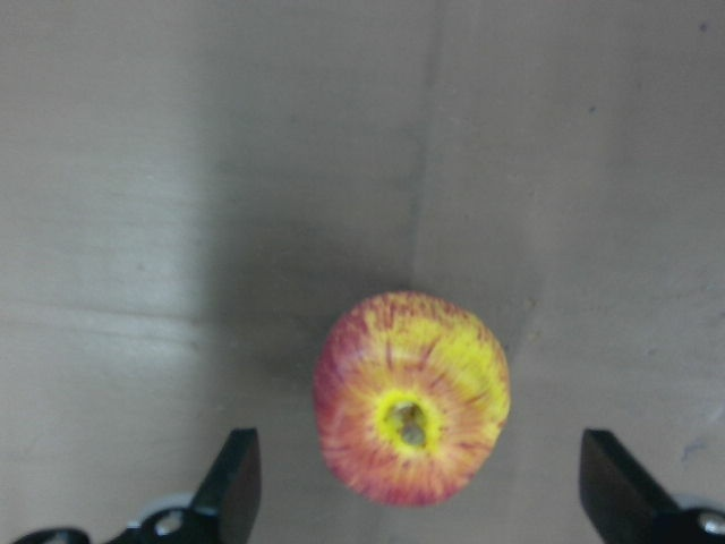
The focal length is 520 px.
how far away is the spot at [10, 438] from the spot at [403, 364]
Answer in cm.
19.6 cm
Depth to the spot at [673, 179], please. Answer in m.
0.220 m
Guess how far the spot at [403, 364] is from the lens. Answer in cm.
17.5 cm
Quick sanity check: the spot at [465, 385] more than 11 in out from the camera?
no
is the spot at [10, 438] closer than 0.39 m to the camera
yes
